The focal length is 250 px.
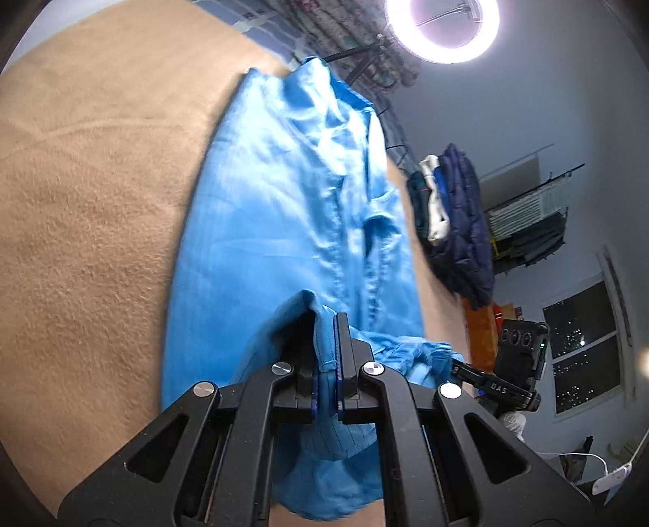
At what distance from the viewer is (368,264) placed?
0.262 m

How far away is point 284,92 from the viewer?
0.286m

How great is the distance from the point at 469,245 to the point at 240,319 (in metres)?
0.442

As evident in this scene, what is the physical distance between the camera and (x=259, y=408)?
0.060 metres

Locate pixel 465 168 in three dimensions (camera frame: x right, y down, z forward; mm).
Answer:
(322, -205, 477)

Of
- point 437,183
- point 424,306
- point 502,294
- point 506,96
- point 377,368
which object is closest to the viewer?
point 377,368

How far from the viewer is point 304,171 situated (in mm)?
233

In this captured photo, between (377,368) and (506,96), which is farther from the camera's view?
(506,96)

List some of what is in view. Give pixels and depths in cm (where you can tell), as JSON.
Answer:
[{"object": "ring light", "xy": [441, 28]}, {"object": "blue garment", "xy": [283, 211], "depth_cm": 19.2}, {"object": "tan blanket", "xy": [81, 223]}]

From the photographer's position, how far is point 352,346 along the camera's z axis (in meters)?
0.095

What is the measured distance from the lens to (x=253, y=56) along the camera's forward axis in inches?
11.15

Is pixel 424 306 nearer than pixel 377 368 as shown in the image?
No

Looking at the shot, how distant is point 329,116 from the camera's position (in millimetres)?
321

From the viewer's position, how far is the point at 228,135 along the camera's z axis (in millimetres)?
169

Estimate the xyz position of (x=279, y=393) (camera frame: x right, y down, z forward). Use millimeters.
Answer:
(-14, 44, 73)

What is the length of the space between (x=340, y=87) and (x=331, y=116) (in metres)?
0.097

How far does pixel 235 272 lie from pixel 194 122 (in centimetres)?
13.6

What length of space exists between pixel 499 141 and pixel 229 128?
234.9 cm
